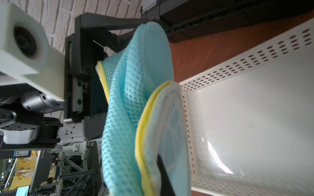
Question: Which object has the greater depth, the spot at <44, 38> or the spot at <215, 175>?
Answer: The more distant is the spot at <215, 175>.

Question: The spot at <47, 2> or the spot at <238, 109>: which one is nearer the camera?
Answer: The closer one is the spot at <238, 109>.

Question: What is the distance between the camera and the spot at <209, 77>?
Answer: Estimated at 34.2 cm.

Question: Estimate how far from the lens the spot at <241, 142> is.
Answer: Maybe 31.2 cm.

